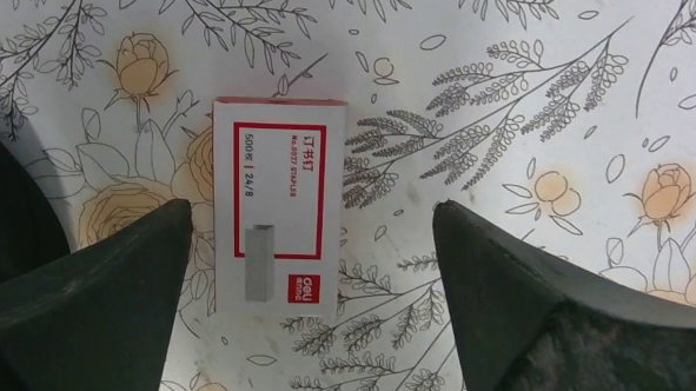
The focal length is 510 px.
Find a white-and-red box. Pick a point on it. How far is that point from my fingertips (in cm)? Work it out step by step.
Where the fingertips would meet: at (311, 212), depth ≈ 14.9 cm
White-and-red box: at (277, 134), depth ≈ 15.1 cm
Forward = object depth - fingertip depth = 15.1 - 14.9 = 0.2 cm
Right of the fingertips ≈ -1.0 cm
Down from the fingertips ≈ -2.3 cm
Distance = √(forward² + right² + down²) = √(0.2² + (-1.0)² + (-2.3)²) = 2.5 cm
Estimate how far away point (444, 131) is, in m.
0.161
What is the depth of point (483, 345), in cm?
10.8
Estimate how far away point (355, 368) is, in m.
0.180
